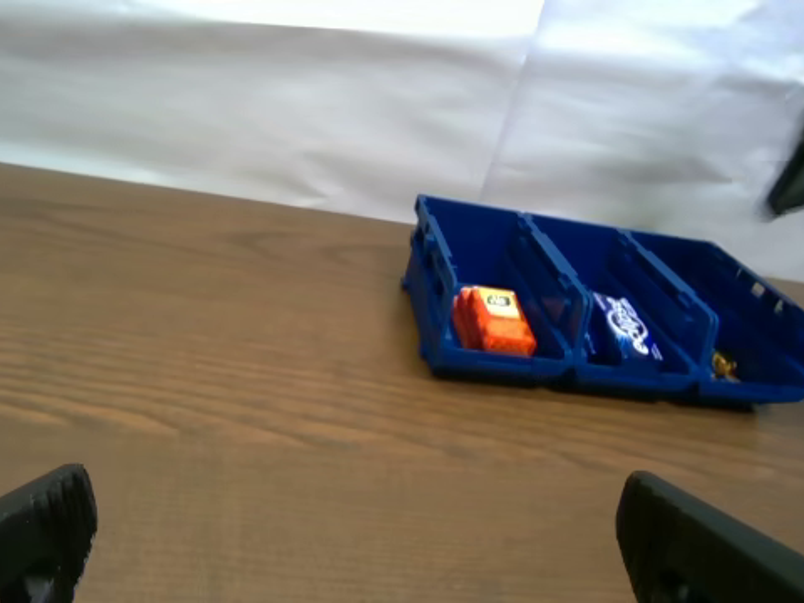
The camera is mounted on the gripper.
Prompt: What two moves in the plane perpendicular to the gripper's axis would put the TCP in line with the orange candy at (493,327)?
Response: To line the gripper up with the orange candy at (493,327) in its own frame, it should move 8.8 centimeters to the right and 11.5 centimeters down.

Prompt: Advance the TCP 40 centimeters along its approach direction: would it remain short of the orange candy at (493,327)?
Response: no

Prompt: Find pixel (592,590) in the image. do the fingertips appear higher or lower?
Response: The fingertips are higher in the image.

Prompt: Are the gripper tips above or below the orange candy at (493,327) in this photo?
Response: In the photo, the gripper tips are below the orange candy at (493,327).

